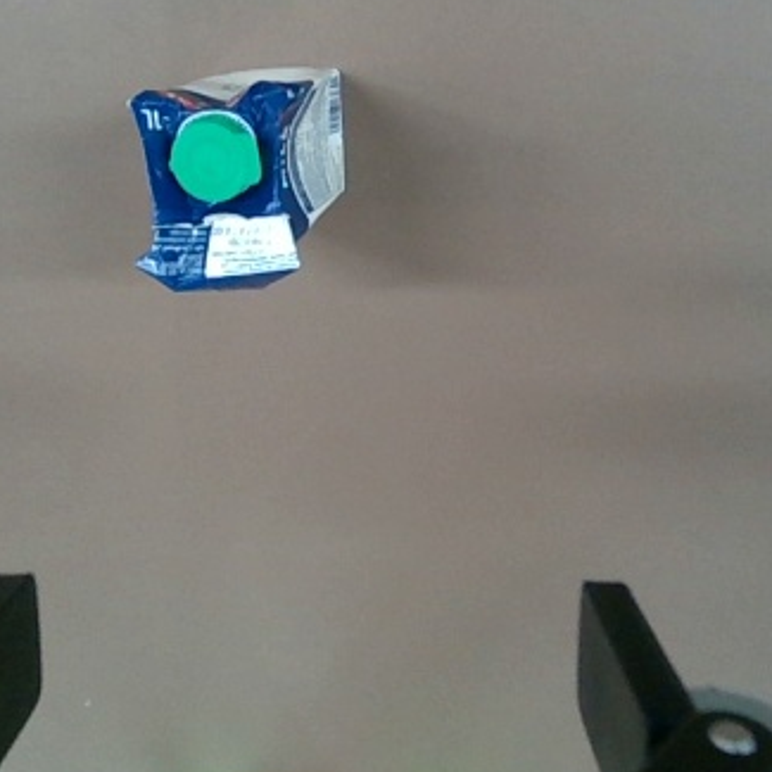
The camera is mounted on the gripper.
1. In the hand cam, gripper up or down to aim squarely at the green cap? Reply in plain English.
Camera frame says up.
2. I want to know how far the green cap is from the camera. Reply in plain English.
It's about 33.8 centimetres away.
